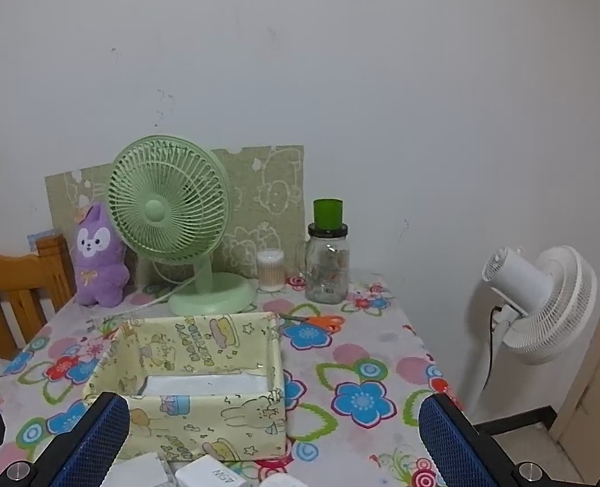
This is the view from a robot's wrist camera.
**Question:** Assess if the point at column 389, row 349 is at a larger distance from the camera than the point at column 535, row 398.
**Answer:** no

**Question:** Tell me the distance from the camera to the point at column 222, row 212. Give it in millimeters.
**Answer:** 521 mm

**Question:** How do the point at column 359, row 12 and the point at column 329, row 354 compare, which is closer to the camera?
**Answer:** the point at column 329, row 354

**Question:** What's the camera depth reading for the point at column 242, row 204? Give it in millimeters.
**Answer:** 734 mm

